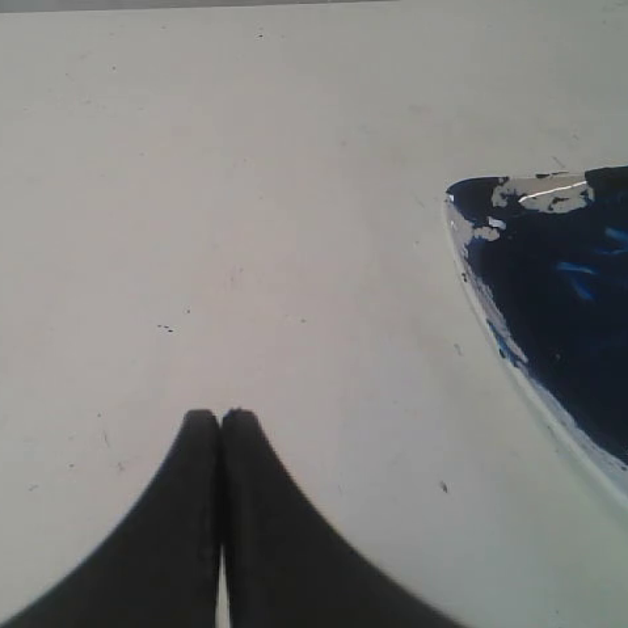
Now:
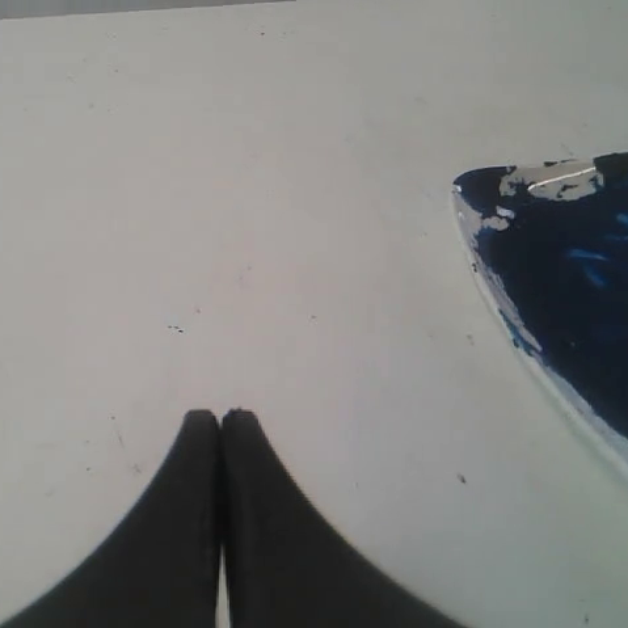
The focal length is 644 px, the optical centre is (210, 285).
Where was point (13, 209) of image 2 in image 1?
[6, 202]
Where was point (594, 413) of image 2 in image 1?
[577, 426]
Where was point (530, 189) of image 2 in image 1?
[521, 201]
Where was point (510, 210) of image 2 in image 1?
[501, 221]
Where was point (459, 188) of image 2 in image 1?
[452, 197]
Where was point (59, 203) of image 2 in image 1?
[52, 199]
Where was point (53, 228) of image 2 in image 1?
[45, 224]
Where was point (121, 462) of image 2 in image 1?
[106, 460]
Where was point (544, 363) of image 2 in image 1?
[530, 375]
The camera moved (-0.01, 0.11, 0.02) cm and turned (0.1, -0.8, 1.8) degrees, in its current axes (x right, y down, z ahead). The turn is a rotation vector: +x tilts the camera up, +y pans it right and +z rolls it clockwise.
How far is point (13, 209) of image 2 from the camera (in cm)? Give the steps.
In image 1: (6, 202)
Lens distortion: small
Corrected for the turn = (6, 202) rotated by (-0.1, 0.8, -1.8) degrees = (13, 210)
Parallax in y = 210 - 209 = 1 px, too small to triangulate
Depth by eye ≈ 41.0 cm
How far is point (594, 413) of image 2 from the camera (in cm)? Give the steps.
In image 1: (577, 426)
Lens distortion: small
Corrected for the turn = (577, 426) rotated by (-0.1, 0.8, -1.8) degrees = (593, 416)
Parallax in y = 416 - 413 = 3 px, too small to triangulate
Depth by eye ≈ 26.6 cm
